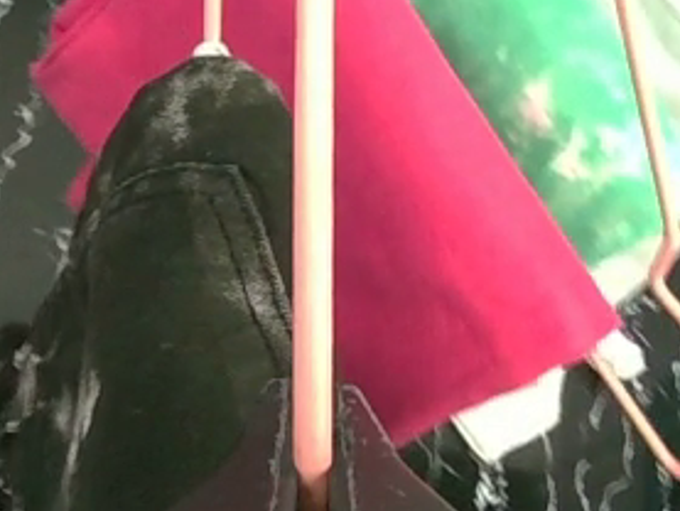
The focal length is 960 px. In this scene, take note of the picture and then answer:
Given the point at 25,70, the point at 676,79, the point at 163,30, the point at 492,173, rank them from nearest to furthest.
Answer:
1. the point at 492,173
2. the point at 163,30
3. the point at 676,79
4. the point at 25,70

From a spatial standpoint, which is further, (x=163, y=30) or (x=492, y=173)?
(x=163, y=30)

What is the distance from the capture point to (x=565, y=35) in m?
0.395

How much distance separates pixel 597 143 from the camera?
0.395 meters

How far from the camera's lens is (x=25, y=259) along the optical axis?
0.623 meters

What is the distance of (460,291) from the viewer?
0.362 m

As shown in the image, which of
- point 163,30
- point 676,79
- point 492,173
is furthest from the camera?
point 676,79

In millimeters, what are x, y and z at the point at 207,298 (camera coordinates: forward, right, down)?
(173, -24, 8)

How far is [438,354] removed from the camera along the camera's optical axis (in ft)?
1.263

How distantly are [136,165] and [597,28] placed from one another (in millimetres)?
258

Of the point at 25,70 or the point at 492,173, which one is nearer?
the point at 492,173

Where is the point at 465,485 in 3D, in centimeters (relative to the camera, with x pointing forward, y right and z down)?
(66.0, 8.7, 15.9)

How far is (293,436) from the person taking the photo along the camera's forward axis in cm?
11.4

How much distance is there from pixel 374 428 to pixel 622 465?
0.646 m

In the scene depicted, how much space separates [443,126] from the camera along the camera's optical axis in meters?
0.341

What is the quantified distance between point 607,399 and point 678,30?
0.996 feet

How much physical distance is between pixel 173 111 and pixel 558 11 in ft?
0.775

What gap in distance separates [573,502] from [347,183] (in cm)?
41.1

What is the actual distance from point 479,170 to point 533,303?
2.04 inches

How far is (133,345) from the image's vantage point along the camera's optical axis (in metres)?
0.171

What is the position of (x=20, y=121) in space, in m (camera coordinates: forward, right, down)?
(0.669, -0.223, -0.093)

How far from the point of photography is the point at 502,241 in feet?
1.122

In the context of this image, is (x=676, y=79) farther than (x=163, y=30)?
Yes
